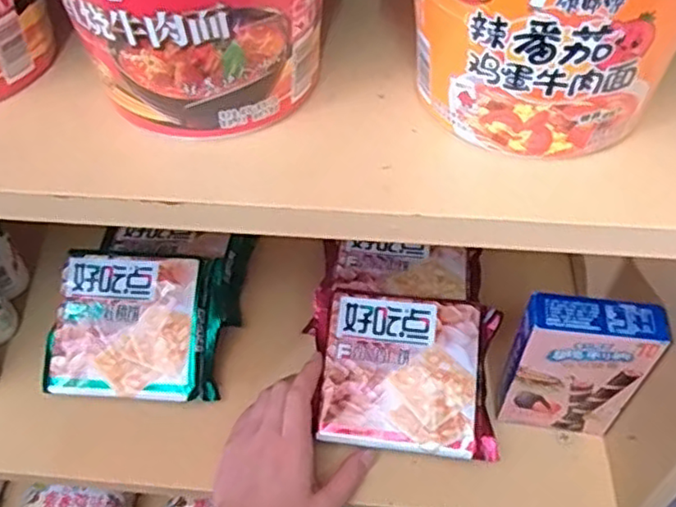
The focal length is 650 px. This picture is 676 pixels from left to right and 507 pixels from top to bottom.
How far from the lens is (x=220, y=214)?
27.9 centimetres

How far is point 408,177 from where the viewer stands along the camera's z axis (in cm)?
28.5

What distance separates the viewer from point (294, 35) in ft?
0.919

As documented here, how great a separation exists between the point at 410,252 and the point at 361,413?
6.95 inches

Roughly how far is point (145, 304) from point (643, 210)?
0.416 m

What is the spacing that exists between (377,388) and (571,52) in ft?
1.097

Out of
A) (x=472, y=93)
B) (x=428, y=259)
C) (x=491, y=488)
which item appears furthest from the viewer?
(x=428, y=259)

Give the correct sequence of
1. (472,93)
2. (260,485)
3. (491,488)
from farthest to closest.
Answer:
(491,488) → (260,485) → (472,93)

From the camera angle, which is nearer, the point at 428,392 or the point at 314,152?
the point at 314,152

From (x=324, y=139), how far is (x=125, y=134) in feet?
0.298

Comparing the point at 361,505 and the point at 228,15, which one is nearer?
the point at 228,15

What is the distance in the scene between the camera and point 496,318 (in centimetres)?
54.3

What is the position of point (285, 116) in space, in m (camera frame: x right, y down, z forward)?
(-0.025, -0.066, 0.312)

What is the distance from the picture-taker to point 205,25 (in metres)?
0.252

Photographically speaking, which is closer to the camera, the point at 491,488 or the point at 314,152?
the point at 314,152

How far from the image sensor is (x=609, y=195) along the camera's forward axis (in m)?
0.273

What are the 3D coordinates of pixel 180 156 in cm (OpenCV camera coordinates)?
(-6.9, -4.3, 28.6)

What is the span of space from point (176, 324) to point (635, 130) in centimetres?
38.6

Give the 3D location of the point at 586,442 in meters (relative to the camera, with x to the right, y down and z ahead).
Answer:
(0.203, 0.154, 0.534)

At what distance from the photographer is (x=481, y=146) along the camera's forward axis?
293mm

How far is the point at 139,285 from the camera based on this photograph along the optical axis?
0.560 meters

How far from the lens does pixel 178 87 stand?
0.904 ft

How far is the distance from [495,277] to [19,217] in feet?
1.500
